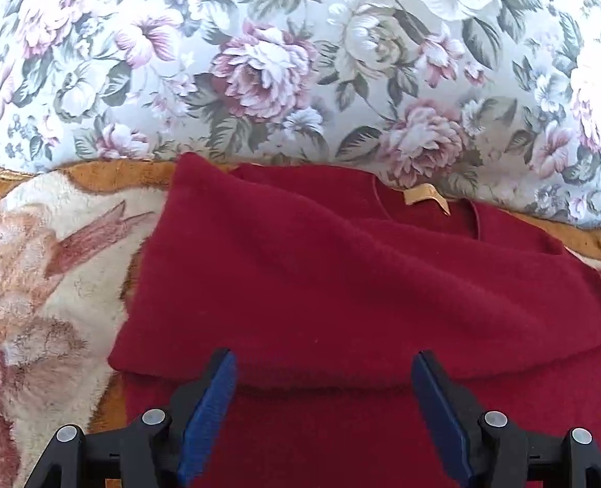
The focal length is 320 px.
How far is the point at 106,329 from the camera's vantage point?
0.533 ft

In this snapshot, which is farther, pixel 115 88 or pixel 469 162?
pixel 469 162

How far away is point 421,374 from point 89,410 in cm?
16.8

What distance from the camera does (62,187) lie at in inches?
8.92

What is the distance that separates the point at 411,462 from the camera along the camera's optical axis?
121 millimetres

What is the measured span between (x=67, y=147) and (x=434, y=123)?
356mm

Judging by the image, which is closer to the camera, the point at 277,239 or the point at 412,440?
the point at 412,440

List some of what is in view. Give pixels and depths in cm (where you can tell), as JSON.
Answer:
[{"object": "dark red sweater", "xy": [338, 303], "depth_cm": 16.1}, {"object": "tan neck label", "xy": [423, 194], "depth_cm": 26.1}, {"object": "plush blanket", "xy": [5, 303]}, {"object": "floral bedspread", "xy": [327, 44], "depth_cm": 22.0}]

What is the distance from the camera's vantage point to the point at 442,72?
0.229 meters

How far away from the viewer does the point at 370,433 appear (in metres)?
0.131

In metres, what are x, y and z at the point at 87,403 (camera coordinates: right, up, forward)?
(-0.120, -0.083, 0.131)

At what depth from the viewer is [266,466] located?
11.7 centimetres

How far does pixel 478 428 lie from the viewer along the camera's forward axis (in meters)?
0.064

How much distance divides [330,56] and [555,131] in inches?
9.60

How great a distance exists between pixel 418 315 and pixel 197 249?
0.124 meters

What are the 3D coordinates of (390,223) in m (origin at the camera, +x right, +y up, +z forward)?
(0.062, 0.015, 0.217)

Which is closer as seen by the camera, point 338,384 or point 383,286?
point 338,384

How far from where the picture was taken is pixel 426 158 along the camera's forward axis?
10.81 inches
